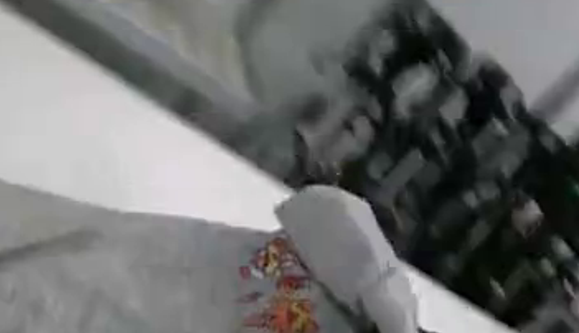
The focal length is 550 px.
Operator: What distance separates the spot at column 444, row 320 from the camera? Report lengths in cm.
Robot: About 62.8 cm.
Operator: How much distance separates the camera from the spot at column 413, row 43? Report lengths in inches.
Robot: About 43.8 in.
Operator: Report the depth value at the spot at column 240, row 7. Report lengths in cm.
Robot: About 122.5 cm.
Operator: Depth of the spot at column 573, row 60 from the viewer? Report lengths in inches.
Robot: About 70.6 in.
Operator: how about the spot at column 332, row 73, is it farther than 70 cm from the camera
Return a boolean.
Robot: True
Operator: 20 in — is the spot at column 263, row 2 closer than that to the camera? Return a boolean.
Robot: False
